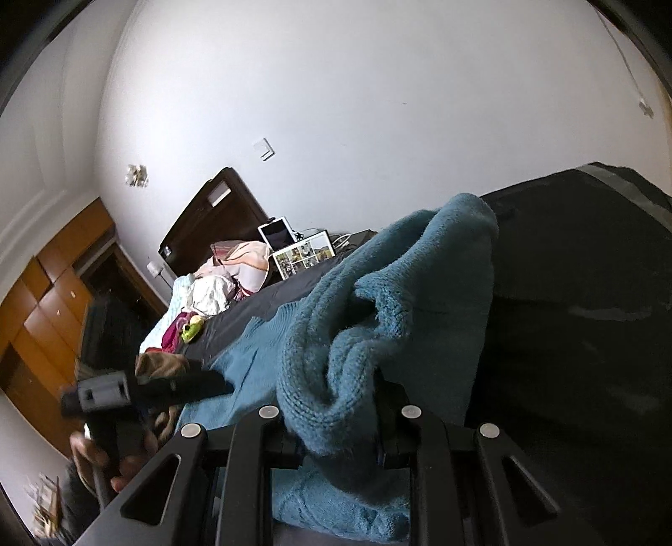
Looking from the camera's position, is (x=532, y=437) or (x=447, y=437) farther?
(x=532, y=437)

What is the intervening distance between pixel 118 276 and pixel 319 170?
4018 mm

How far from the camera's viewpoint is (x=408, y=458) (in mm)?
67

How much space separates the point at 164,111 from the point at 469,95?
1573 mm

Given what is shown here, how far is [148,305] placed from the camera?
10.990 feet

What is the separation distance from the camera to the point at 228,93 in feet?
2.65

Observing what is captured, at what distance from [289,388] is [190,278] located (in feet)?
6.14

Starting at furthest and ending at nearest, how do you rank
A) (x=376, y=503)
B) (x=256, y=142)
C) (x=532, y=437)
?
(x=256, y=142) → (x=532, y=437) → (x=376, y=503)

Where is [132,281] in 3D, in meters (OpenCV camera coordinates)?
(-3.264, -0.205, 3.130)

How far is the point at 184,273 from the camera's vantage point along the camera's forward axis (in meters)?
2.17

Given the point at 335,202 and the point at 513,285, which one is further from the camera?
the point at 335,202

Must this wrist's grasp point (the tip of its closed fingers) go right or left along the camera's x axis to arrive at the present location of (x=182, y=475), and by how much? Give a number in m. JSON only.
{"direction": "left", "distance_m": 0.043}

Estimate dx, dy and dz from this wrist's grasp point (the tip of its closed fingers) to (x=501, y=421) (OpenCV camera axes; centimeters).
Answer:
(11.1, 5.1, 0.7)

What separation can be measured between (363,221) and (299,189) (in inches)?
12.40

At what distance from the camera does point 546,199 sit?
267 millimetres

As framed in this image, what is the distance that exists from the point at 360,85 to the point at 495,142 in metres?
0.46

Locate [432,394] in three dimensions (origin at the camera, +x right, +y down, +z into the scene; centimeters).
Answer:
(5.0, 5.3, 12.4)

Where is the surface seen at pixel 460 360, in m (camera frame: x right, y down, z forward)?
(0.071, 0.038, 0.135)

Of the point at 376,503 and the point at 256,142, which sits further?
the point at 256,142

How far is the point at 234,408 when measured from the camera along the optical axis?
27.1 centimetres

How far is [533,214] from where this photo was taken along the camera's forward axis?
0.868ft

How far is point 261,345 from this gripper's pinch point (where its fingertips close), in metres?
0.25

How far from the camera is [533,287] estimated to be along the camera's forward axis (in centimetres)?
19.7

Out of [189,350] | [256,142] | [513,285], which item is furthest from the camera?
[256,142]

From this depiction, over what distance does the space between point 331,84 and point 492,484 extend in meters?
0.99

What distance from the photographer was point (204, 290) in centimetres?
144.4

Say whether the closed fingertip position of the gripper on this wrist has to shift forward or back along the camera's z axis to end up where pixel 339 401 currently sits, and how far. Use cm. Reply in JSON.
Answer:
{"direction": "back", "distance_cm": 5.1}
